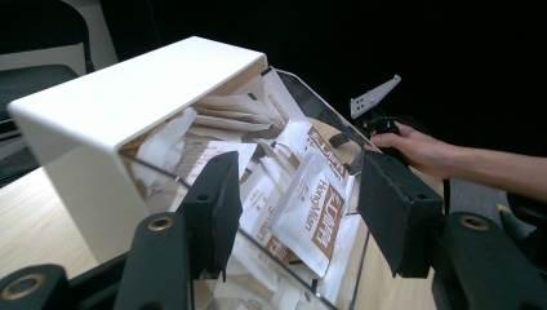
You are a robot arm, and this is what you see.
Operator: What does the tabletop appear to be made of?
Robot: The tabletop appears to be made of light-coloured wood.
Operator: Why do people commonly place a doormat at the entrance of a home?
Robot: People commonly place a doormat there so that dirt and moisture can be wiped from shoes before entering.
Operator: What distance is point <496, 203> from the camera at? Use a full sentence.
Robot: The distance from the camera to point <496, 203> is 57.0 inches.
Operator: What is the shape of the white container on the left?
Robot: The white container is shaped like a rectangular box.
Operator: Camera-to-white-and-brown paper sachet at <316, 215> range? Use a full sentence.
Robot: The range from the camera to the white-and-brown paper sachet at <316, 215> is 6.2 inches.
Operator: Roughly how much farther back than point <149, 85> is point <41, 189>? Use a full sentence.
Robot: Relative to point <149, 85>, point <41, 189> is further back by 9.9 inches.
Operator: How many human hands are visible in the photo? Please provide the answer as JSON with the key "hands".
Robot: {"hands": 1}
